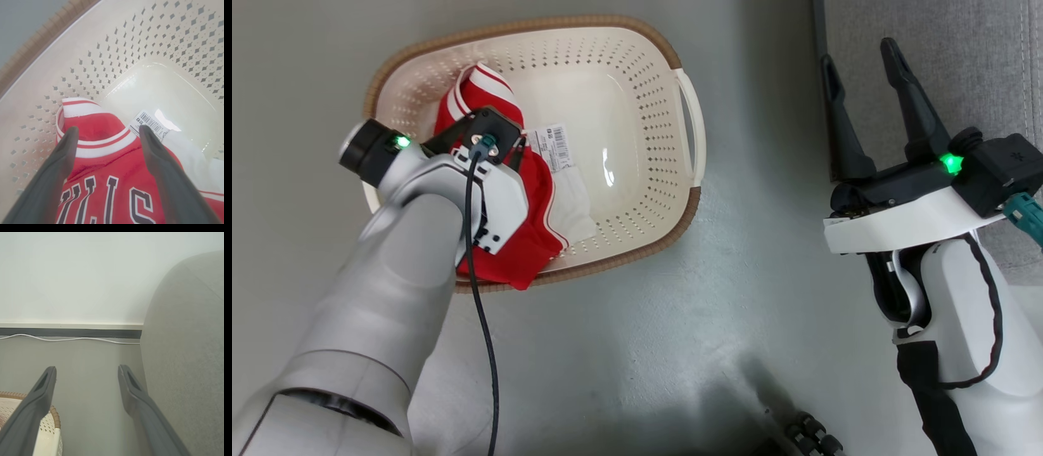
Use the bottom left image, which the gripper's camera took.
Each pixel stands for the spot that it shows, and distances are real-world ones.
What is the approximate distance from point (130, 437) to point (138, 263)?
0.49 meters

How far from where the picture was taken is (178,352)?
0.24m

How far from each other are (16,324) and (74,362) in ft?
1.05

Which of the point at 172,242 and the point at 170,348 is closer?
the point at 170,348

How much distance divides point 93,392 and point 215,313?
373 mm

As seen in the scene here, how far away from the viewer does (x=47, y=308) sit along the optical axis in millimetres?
583

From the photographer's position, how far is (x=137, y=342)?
663 mm

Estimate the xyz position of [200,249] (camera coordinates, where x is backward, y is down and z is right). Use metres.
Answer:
(-0.476, -0.259, 0.240)

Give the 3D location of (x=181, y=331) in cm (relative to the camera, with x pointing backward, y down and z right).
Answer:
(-24.2, -1.7, 9.8)

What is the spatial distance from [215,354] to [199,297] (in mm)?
96

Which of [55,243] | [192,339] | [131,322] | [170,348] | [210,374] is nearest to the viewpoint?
[210,374]

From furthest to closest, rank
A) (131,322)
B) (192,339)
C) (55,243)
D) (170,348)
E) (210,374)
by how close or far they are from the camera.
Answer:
1. (131,322)
2. (55,243)
3. (170,348)
4. (192,339)
5. (210,374)

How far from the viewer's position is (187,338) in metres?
0.23

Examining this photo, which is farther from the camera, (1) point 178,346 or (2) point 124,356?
(2) point 124,356

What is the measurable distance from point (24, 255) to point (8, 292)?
162 millimetres

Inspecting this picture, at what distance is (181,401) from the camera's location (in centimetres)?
21.0

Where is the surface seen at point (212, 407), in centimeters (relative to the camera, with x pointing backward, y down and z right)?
(-15.9, 6.2, 9.6)

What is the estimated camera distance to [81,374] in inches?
20.55

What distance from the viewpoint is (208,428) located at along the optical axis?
0.16m

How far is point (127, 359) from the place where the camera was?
59.1 cm

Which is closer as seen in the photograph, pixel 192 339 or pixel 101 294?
pixel 192 339

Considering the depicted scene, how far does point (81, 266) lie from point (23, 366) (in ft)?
1.34

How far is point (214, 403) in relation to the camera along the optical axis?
0.520 feet
